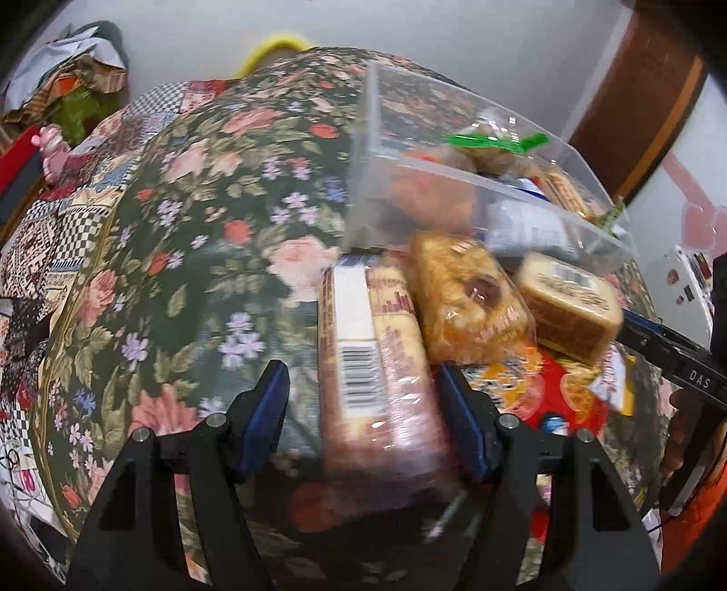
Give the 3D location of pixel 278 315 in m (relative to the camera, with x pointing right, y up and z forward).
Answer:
(-0.043, -0.011, 0.135)

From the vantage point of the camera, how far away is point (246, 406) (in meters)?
0.080

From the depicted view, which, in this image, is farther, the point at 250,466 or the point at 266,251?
the point at 266,251

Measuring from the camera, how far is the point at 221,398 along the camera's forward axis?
4.21 inches

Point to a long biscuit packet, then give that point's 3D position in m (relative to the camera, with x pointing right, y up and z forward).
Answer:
(377, 364), at (0.005, -0.026, 0.100)

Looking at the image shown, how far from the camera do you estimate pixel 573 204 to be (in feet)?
0.697

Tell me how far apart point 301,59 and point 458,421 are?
668mm

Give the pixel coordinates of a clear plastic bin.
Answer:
(455,173)

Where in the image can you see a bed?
(151, 117)

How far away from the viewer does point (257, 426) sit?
0.245 ft

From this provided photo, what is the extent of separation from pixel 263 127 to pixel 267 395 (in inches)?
9.17

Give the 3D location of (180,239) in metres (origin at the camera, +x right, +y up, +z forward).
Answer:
(-0.121, 0.035, 0.151)

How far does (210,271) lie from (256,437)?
4.07 inches

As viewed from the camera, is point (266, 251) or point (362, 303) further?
point (266, 251)

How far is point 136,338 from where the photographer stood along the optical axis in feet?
0.395

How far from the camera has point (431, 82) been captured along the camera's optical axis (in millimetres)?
189

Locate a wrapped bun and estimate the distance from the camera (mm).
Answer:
(468, 300), 112 mm

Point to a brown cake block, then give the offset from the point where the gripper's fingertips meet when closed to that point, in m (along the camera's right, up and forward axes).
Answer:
[568,305], offset (0.111, 0.029, -0.008)

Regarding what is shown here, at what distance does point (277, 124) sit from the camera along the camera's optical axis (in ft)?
0.709

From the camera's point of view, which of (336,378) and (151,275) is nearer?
(336,378)

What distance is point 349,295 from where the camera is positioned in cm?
11.8

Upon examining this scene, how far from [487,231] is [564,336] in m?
0.078
